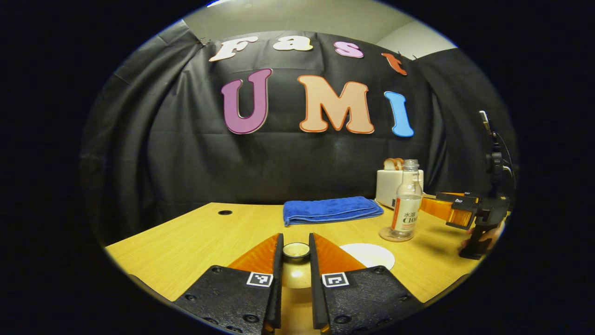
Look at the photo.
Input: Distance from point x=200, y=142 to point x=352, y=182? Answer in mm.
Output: They're about 715 mm apart.
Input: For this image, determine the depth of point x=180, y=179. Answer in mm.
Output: It's 514 mm away.
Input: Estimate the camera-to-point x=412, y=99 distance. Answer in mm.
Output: 555 mm.
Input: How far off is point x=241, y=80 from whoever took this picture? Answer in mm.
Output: Somewhere near 521 mm.
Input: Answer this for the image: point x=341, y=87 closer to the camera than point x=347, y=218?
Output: nope
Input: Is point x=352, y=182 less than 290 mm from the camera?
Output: nope
